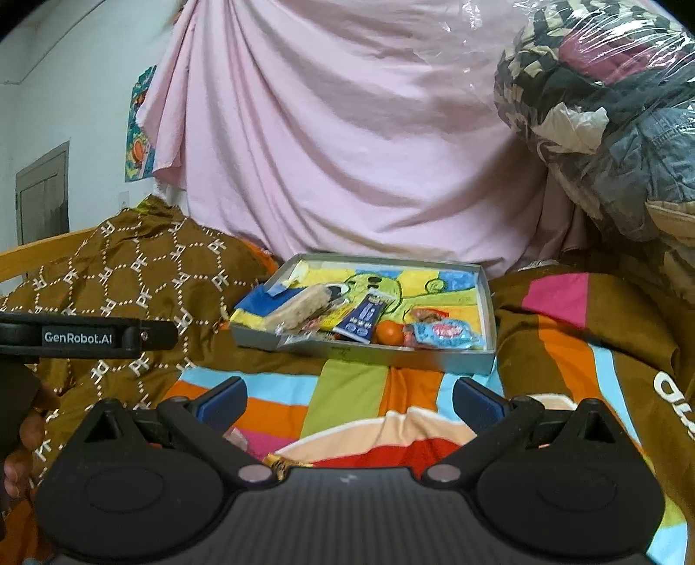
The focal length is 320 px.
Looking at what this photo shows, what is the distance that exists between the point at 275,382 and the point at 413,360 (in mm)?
164

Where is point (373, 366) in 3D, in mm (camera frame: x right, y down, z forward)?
(28, 75, 375)

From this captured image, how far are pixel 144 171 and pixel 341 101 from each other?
0.619 m

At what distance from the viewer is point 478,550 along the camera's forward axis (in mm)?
35

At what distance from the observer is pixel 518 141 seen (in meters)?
0.474

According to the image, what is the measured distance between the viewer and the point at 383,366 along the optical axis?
14.73 inches

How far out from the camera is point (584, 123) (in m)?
0.248

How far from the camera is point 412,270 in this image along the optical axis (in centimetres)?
56.2

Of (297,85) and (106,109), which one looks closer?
(297,85)

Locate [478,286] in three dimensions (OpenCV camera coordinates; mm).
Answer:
(216, -27, 512)

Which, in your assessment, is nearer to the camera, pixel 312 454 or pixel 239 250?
pixel 312 454

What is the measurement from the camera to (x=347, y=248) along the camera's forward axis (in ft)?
1.923

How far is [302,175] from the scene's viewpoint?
586 mm

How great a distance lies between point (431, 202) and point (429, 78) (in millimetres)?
253

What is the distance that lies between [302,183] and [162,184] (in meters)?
0.407

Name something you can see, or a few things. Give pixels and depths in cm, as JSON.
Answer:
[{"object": "brown patterned cushion", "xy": [143, 270], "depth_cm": 45.8}, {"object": "grey tray", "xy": [488, 296], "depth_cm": 44.1}, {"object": "dark blue packet", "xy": [365, 320], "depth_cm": 40.0}, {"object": "light blue packet", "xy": [441, 335], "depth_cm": 35.4}, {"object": "pale bar", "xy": [300, 307], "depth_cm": 42.8}]

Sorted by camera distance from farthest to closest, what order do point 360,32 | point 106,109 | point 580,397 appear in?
1. point 106,109
2. point 360,32
3. point 580,397

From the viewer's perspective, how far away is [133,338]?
0.139m
